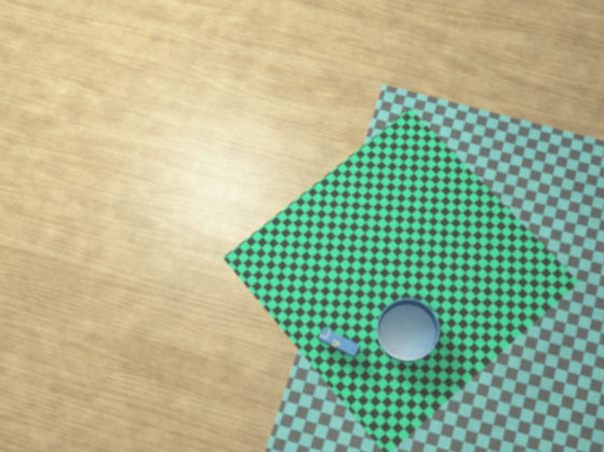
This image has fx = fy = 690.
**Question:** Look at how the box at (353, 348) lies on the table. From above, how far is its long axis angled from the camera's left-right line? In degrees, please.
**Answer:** 29

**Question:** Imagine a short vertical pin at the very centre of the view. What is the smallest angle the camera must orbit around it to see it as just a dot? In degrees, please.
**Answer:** 19

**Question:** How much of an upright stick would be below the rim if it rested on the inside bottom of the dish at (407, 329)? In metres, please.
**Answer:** 0.036

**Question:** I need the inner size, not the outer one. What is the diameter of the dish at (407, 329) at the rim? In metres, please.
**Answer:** 0.094

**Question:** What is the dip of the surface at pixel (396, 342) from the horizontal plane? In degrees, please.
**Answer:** 0

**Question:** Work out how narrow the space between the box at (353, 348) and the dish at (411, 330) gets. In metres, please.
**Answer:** 0.030

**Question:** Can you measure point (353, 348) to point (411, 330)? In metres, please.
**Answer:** 0.100

